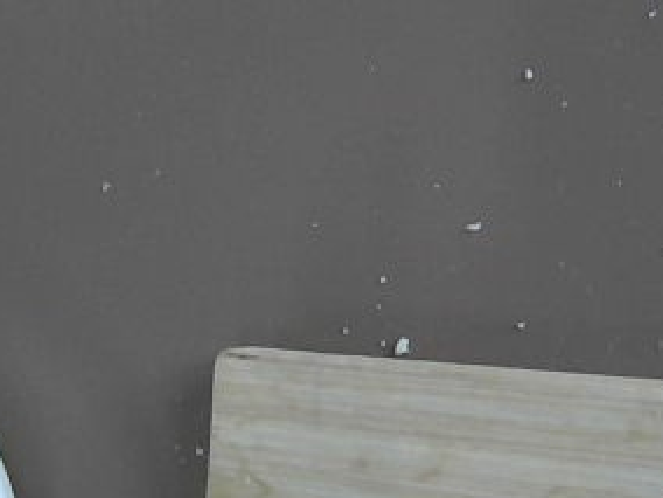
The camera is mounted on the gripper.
Question: Could you estimate how far the point at (430, 183) is from the camera? Answer in a sentence.
Answer: The point at (430, 183) sits about 0.282m away.

Question: Could you estimate how far the point at (120, 52) is from the camera? Answer in a sentence.
Answer: The point at (120, 52) sits about 0.336m away.

Question: Could you estimate how far the point at (496, 136) is from the camera? Answer in a sentence.
Answer: The point at (496, 136) sits about 0.273m away.

